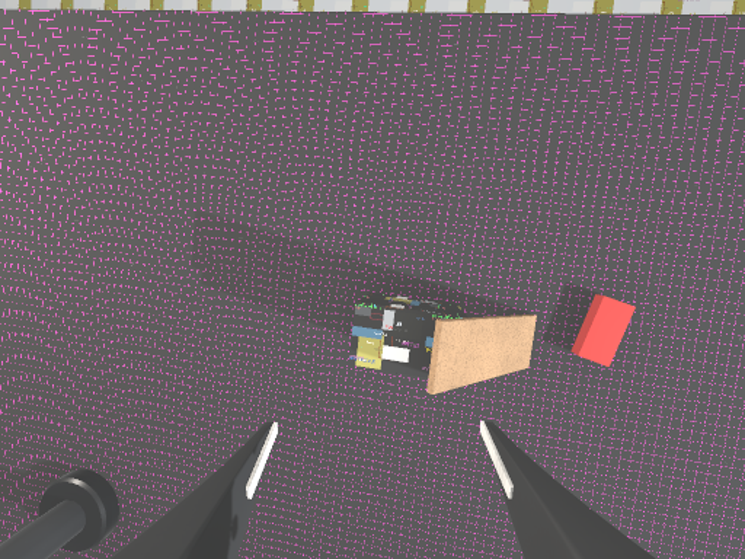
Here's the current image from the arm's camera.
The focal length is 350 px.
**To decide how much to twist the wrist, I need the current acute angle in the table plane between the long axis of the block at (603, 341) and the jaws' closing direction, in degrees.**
69 deg

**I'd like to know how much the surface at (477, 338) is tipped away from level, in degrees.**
49 deg

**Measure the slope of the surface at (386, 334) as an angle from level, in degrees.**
0 deg

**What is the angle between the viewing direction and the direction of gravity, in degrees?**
9 deg

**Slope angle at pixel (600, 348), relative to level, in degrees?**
0 deg

